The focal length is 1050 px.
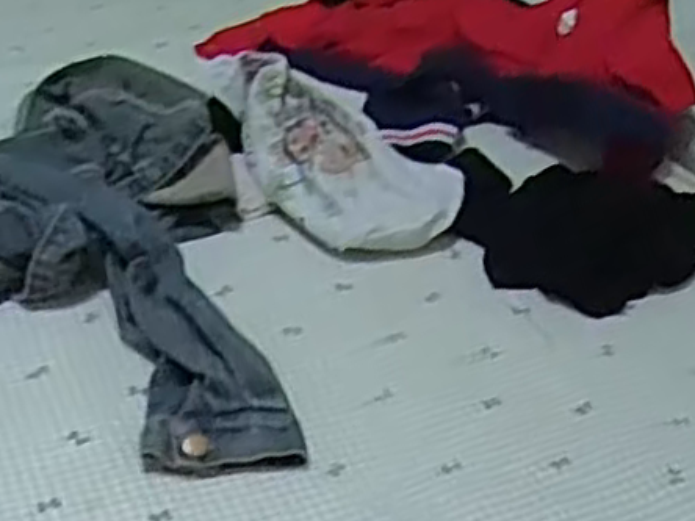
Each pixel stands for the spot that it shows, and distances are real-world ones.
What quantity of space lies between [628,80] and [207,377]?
0.548 meters

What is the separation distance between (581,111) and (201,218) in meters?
0.406

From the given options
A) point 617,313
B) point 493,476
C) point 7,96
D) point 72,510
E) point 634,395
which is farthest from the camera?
point 7,96

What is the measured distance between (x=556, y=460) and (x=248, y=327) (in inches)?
9.79

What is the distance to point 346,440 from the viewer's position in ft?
2.287

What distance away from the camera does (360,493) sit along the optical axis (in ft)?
2.162

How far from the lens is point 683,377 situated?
793mm

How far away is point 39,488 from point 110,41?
72.5cm

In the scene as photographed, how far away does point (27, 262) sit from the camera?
2.535 feet

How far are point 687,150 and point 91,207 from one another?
1.937ft

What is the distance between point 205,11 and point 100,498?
2.714 ft

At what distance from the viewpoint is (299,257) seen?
0.881 m

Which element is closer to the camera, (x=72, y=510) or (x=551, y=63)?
(x=72, y=510)

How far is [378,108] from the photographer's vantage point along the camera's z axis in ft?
3.848

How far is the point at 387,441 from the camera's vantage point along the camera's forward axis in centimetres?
70.3

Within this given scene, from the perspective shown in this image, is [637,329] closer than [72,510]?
No

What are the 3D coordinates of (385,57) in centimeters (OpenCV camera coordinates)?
(4.3, -22.8, 119.3)

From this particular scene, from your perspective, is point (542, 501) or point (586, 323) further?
point (586, 323)

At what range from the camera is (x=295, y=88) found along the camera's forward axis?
974 mm

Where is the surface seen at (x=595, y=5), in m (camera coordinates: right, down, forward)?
(0.246, -0.252, 1.059)

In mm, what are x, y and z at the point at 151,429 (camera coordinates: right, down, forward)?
(-126, 108, 666)

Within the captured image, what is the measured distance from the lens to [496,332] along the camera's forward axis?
822 millimetres

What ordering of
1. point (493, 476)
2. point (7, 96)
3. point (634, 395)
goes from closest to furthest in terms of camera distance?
point (493, 476), point (634, 395), point (7, 96)
